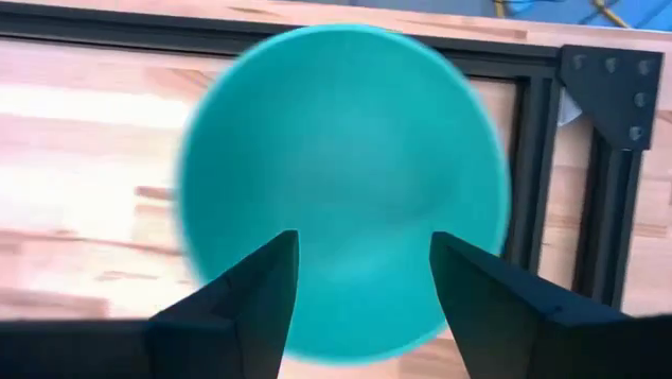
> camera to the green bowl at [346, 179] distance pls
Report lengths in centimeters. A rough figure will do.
25cm or so.
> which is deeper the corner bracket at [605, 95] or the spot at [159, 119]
the spot at [159, 119]
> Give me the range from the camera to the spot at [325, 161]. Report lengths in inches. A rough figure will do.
Its depth is about 10in.
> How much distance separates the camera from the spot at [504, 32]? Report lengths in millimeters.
Roughly 235mm.
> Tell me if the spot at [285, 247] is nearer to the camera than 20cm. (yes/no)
Yes.
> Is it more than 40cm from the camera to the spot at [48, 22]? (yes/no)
No.
